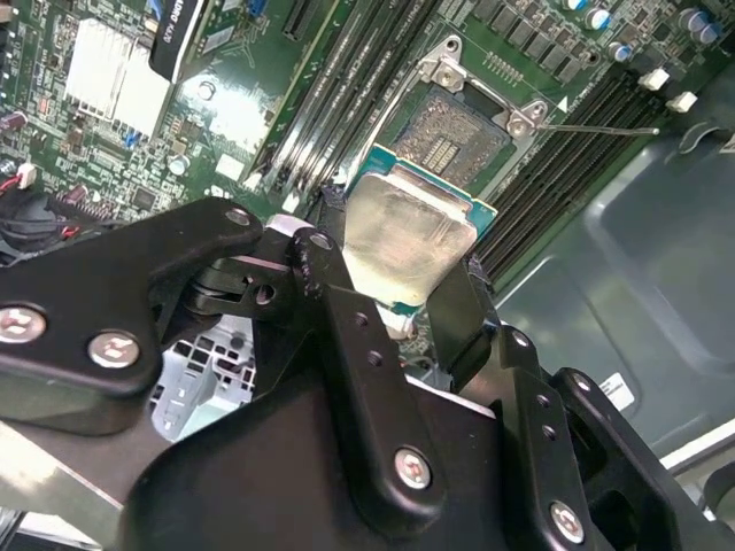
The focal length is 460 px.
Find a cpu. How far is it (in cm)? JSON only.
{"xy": [408, 235], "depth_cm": 14.5}
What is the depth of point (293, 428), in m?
0.067
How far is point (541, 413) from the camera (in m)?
0.089
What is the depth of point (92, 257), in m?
0.072
